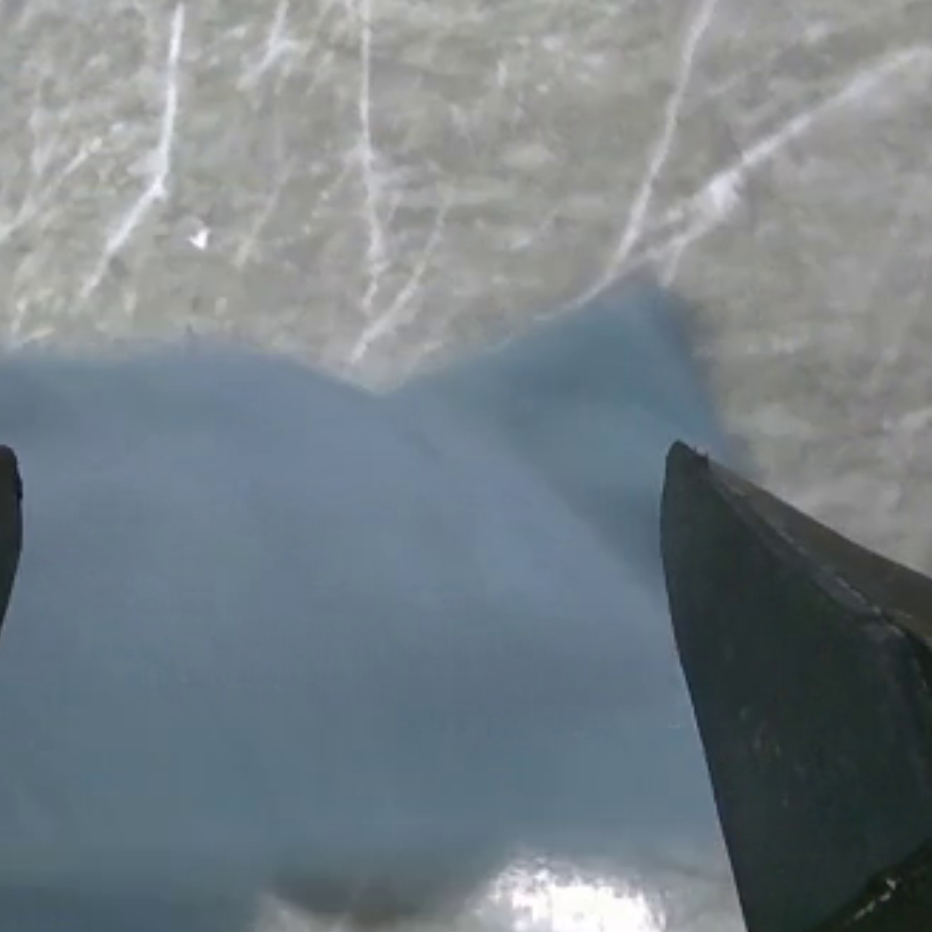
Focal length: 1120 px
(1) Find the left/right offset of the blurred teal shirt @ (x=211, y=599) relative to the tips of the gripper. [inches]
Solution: Left by 2.5in.
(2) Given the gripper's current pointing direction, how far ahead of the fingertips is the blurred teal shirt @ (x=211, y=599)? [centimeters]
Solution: About 12.9cm.
